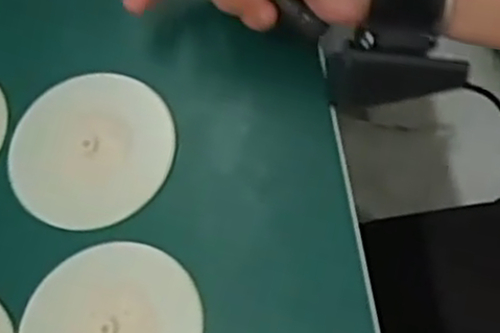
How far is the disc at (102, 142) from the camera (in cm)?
41.0
